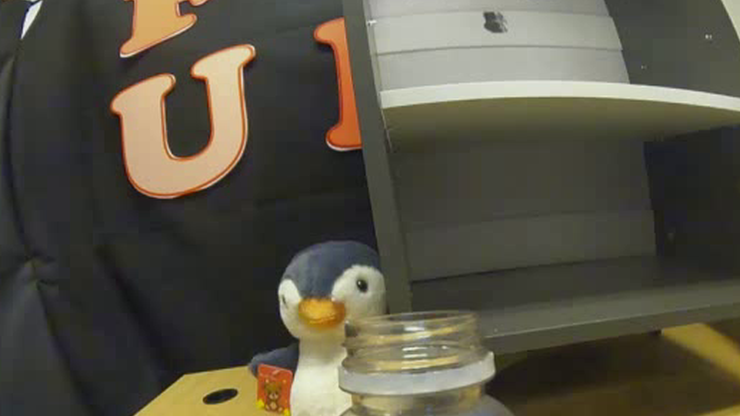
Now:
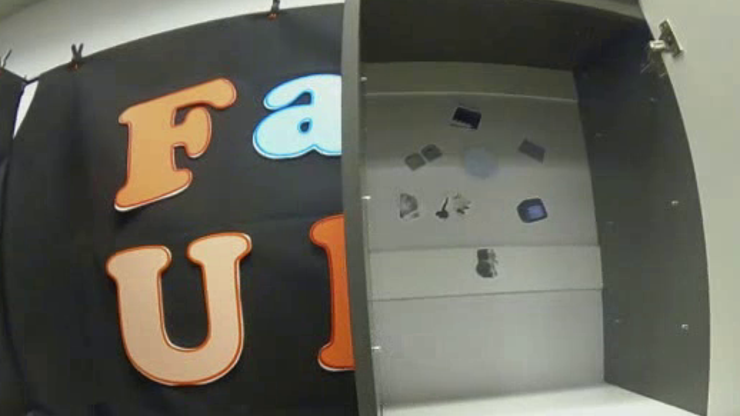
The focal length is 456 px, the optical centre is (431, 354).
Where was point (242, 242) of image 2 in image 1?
[246, 51]
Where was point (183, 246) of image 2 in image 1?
[187, 67]
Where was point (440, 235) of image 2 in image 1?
[444, 3]
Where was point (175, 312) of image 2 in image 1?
[177, 126]
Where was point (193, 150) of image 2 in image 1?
[197, 0]
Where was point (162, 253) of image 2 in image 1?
[166, 79]
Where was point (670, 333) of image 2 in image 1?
[693, 53]
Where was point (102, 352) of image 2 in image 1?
[104, 188]
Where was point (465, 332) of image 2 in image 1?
[477, 80]
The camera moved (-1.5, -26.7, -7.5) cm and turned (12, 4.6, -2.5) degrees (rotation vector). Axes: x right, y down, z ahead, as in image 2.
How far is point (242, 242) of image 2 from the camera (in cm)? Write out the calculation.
Match in image 1: (246, 51)
Lens distortion: too large to triangulate
Estimated depth ~ 80.4 cm
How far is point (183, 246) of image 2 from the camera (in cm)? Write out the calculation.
Match in image 1: (187, 67)
Lens distortion: too large to triangulate
Estimated depth ~ 79.5 cm
